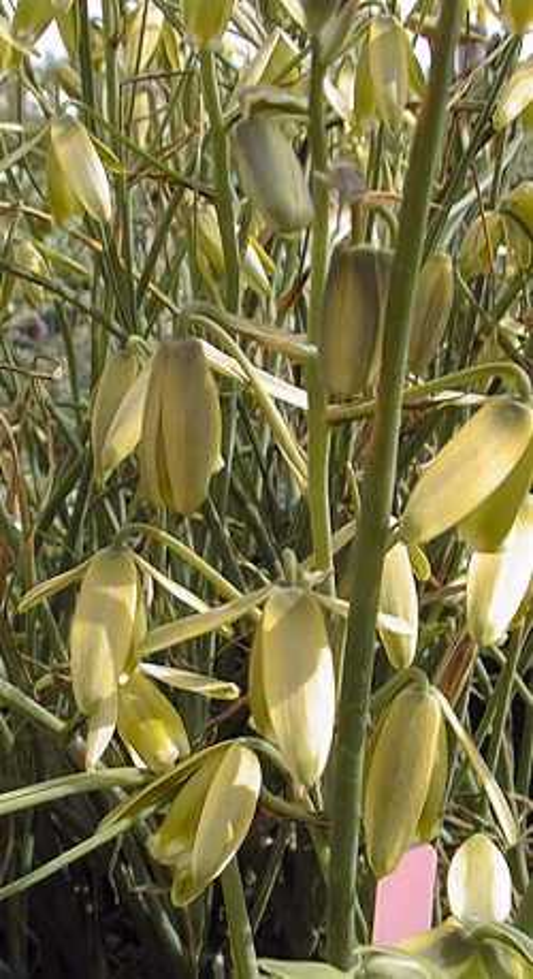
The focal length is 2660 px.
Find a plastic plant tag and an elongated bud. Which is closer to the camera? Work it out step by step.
Plastic plant tag: at (406, 899), depth: about 69.6 cm
Elongated bud: at (295, 681), depth: about 61.1 cm
Compare the depths: 61.1 < 69.6
Closer: elongated bud
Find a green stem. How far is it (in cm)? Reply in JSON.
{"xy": [314, 321], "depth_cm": 62.6}
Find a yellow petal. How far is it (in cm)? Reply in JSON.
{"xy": [480, 884], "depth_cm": 68.2}
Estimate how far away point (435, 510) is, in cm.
60.1
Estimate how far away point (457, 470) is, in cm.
60.3
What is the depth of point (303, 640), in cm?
61.2
